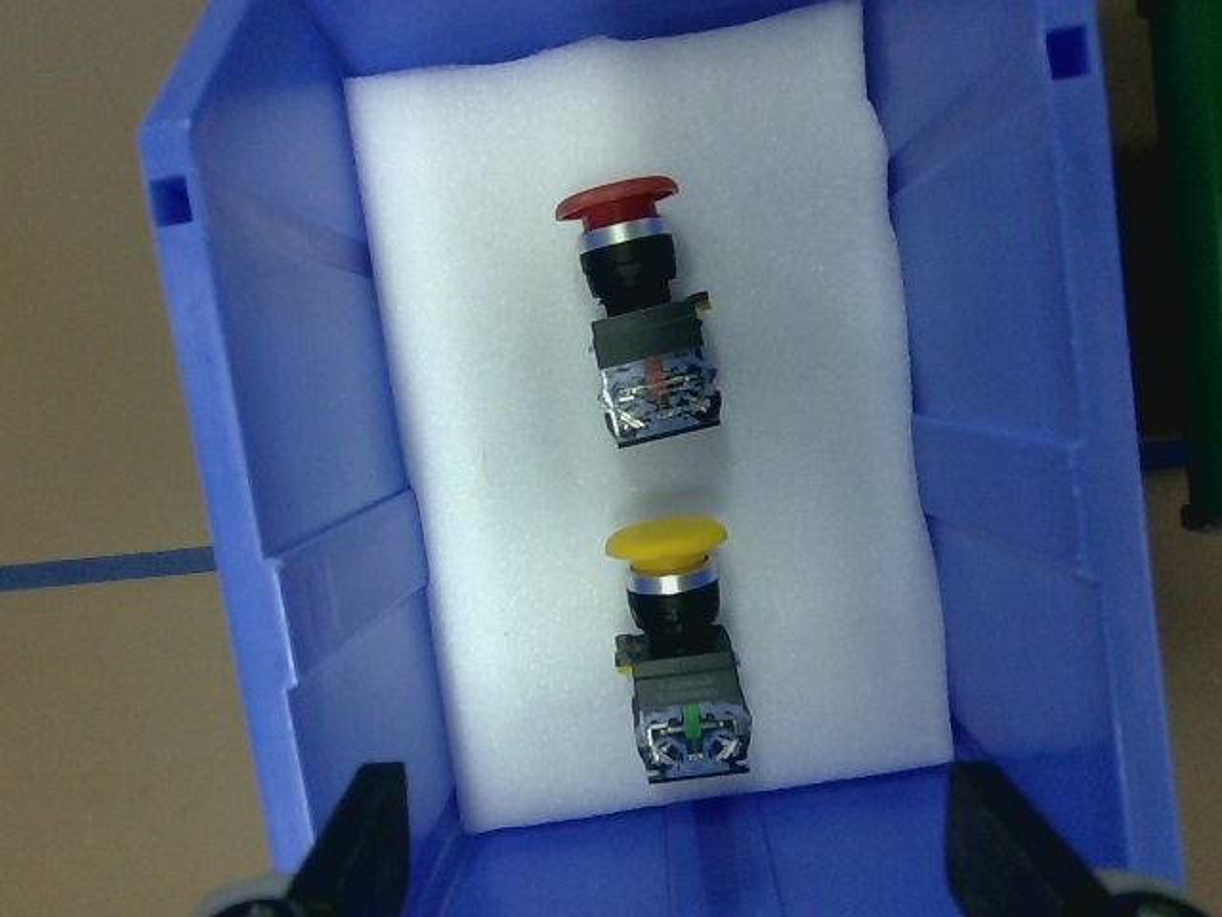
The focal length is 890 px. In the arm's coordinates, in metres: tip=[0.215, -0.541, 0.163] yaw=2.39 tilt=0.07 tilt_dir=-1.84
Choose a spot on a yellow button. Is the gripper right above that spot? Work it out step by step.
Yellow button: pixel (673, 545)
Going straight down, the gripper lands at: (671, 628)
Error right in the picture ≈ 0.001 m
Error up in the picture ≈ 0.027 m
Picture right, in the arm's axes = (cos(yaw), sin(yaw)) = (cos(2.39), sin(2.39)) = (-0.731, 0.683)
Picture up, in the arm's axes = (-sin(yaw), cos(yaw)) = (-0.683, -0.731)
Move = error right × picture right + error up × picture up = 0.001 × (-0.731, 0.683) + 0.027 × (-0.683, -0.731) = (-0.019, -0.019) m
New position = tip + move = (0.215, -0.541) + (-0.019, -0.019) = (0.196, -0.560) m
Distance to move = √((-0.019)² + (-0.019)²) = 0.027 m
Lined up (within 0.02 m)? 0.027 ≥ 0.02, so no
